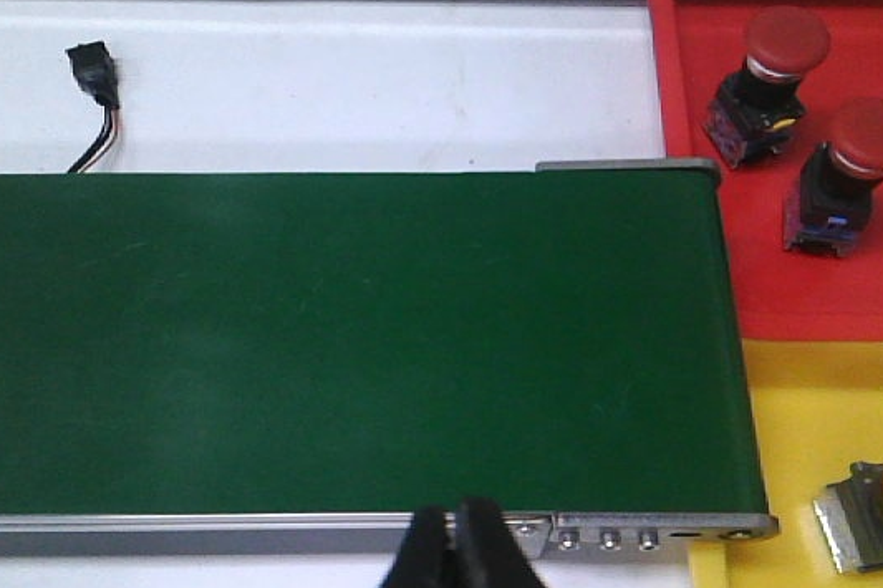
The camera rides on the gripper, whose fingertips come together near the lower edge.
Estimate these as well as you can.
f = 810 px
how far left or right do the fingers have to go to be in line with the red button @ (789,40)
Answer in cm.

It's 14.8 cm right.

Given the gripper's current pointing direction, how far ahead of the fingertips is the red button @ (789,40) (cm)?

Still 29.9 cm.

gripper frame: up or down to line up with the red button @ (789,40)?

You'd move up.

